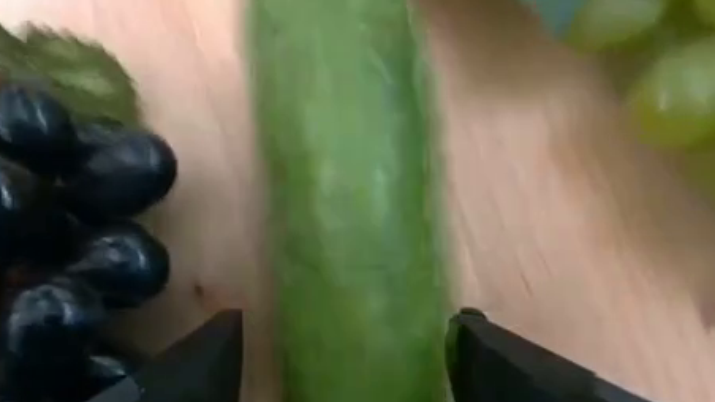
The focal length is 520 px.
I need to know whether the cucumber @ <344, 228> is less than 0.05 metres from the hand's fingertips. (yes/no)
yes
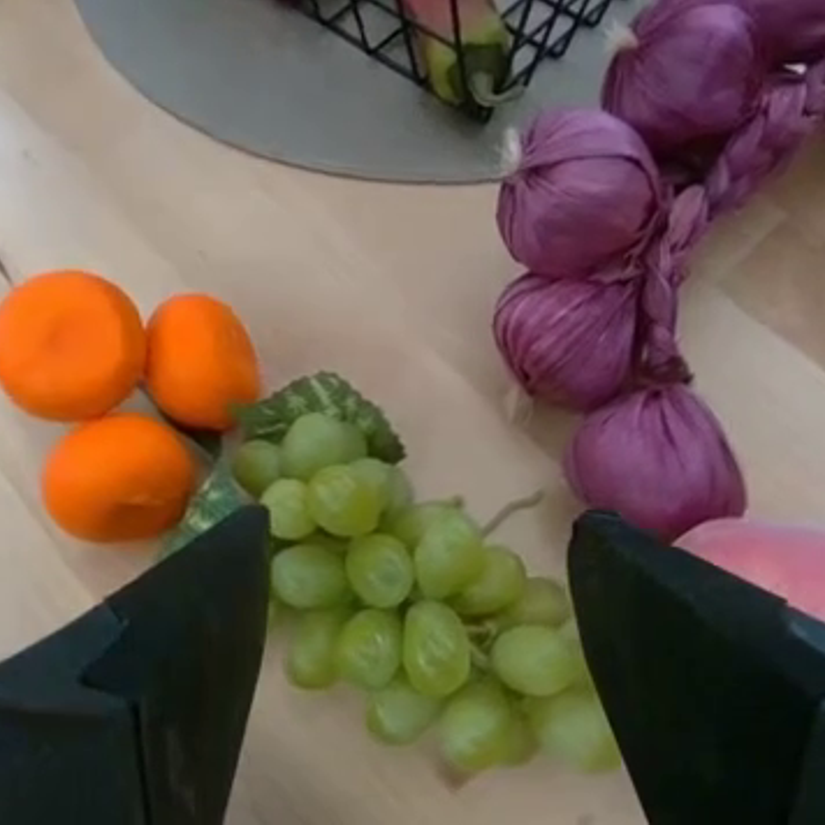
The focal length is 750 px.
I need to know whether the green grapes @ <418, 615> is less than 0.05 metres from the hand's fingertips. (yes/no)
no
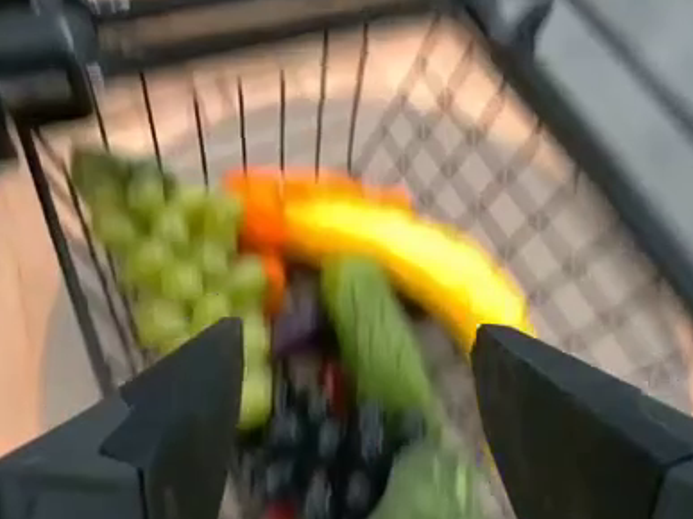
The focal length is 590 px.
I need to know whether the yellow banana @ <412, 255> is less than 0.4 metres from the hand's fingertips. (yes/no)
yes
